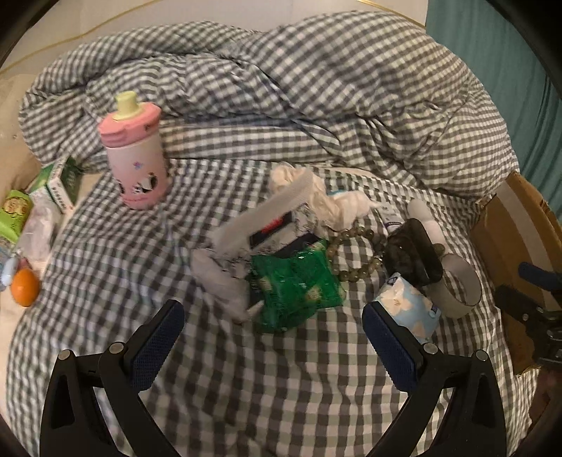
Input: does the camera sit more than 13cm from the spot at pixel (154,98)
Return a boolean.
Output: True
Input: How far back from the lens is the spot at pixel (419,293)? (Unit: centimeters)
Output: 18.3cm or so.
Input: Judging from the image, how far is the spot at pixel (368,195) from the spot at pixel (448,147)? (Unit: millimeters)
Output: approx 194mm
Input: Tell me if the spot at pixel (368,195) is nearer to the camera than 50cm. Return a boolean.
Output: True
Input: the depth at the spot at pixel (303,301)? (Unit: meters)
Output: Roughly 0.167m.
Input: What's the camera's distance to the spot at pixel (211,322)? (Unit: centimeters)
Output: 17.0cm, roughly.
